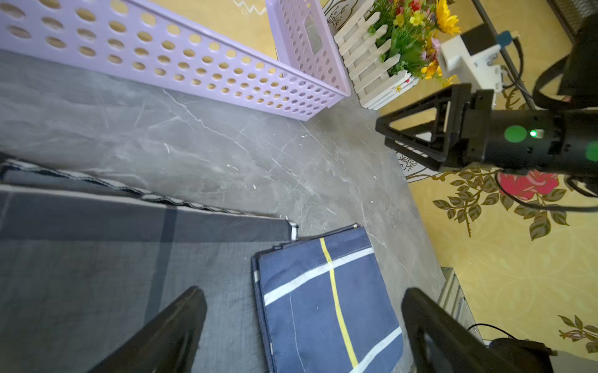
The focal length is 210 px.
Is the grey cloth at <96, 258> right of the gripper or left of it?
left
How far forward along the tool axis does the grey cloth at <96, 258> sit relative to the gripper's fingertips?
28 millimetres
